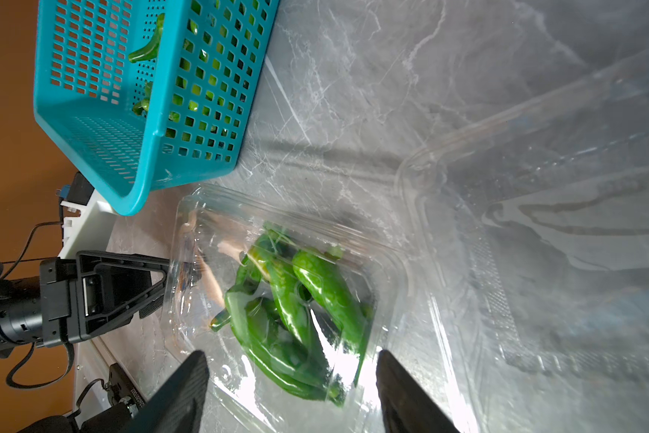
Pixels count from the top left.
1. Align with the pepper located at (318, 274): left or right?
Right.
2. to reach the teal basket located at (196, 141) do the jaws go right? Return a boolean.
False
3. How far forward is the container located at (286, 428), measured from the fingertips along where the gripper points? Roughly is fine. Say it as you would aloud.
Six centimetres.
